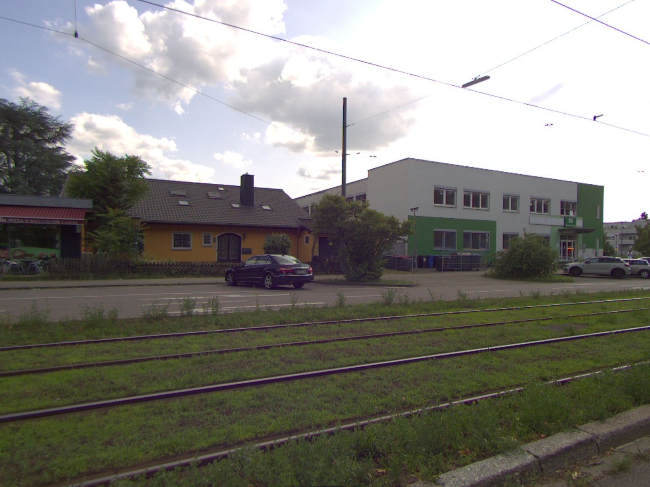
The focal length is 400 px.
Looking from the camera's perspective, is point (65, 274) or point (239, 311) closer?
point (239, 311)

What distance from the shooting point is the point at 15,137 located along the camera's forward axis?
145 ft

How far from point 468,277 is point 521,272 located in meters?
4.56

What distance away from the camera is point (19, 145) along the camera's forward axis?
42498 mm

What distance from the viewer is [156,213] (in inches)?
1102

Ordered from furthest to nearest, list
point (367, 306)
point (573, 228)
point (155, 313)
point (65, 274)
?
point (573, 228), point (65, 274), point (367, 306), point (155, 313)

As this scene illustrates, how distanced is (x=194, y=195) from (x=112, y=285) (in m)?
18.5

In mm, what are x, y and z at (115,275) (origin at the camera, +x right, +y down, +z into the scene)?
(-10579, 1576, 20125)

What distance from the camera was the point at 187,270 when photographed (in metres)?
22.0

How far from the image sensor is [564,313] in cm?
947

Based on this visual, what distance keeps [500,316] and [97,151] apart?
80.1 feet

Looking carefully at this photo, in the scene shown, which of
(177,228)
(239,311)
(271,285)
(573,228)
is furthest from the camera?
(573,228)

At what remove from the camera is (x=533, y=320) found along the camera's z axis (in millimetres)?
8550

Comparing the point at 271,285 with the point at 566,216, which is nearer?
the point at 271,285

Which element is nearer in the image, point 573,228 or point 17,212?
point 17,212

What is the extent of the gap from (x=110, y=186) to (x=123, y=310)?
1648 centimetres

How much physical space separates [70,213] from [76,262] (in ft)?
12.8

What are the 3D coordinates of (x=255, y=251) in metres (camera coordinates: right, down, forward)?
(-5.56, 0.61, 31.86)

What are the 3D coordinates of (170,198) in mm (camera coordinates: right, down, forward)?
(-12256, -3393, 31539)

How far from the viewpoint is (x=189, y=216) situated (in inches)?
1134

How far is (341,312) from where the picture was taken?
8956 mm

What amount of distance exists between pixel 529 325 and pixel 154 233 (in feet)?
86.1

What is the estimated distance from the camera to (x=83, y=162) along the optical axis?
22711mm
